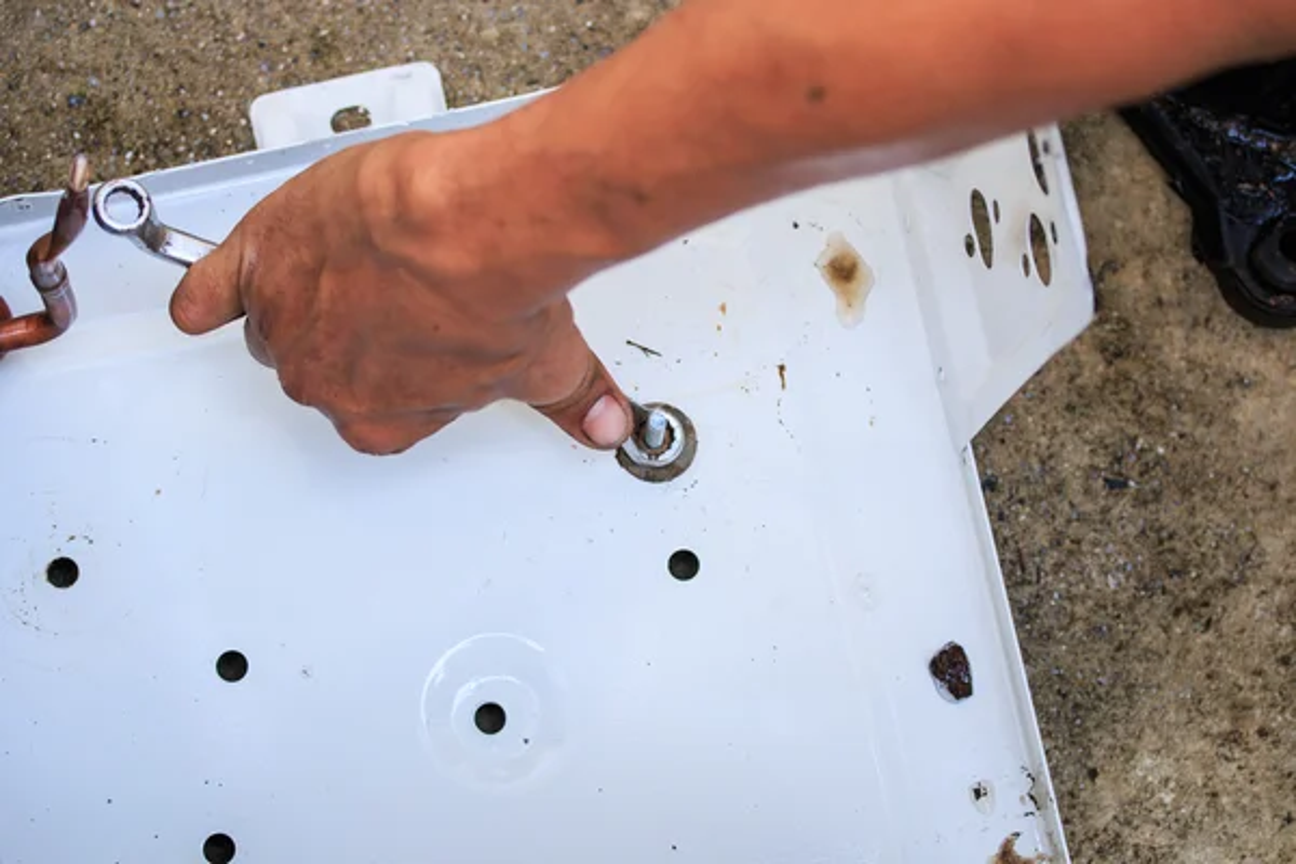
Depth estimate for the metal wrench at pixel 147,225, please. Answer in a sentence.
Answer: The distance between the camera and the metal wrench at pixel 147,225 comes out to 59.2 cm.
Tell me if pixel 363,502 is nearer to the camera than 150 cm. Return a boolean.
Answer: True
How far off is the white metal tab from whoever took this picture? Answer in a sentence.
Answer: The estimated depth of the white metal tab from the camera is 71.7 cm.
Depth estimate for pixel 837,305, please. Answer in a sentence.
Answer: Judging by eye, pixel 837,305 is 69.5 cm from the camera.
